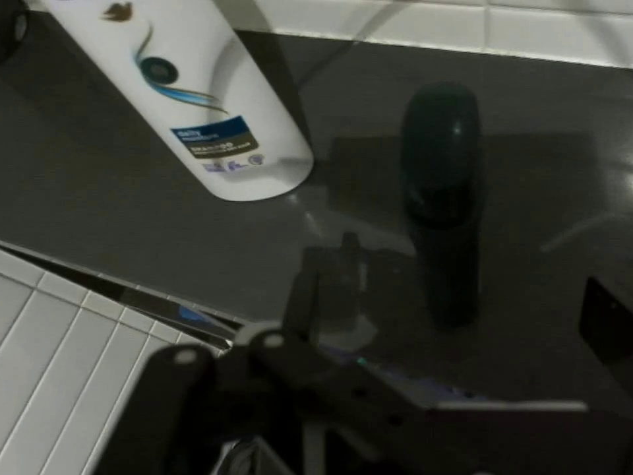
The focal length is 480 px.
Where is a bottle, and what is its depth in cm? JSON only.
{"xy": [163, 45], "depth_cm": 20.4}
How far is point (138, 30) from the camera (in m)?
0.196
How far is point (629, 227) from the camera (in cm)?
26.1
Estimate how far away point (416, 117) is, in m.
0.145
